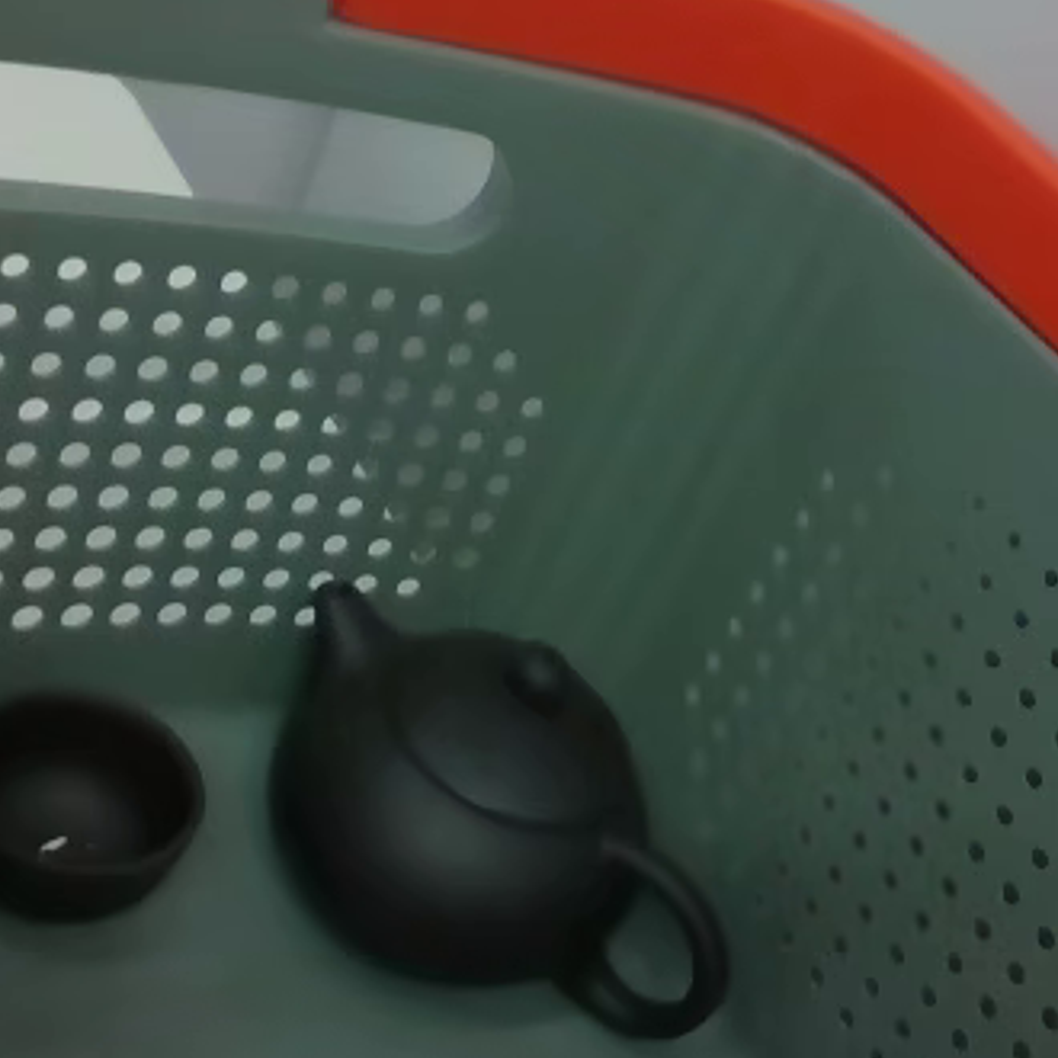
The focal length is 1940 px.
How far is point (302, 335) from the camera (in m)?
0.369
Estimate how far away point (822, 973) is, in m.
0.411
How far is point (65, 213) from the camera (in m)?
0.326
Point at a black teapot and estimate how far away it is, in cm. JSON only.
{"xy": [456, 780], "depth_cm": 38.5}
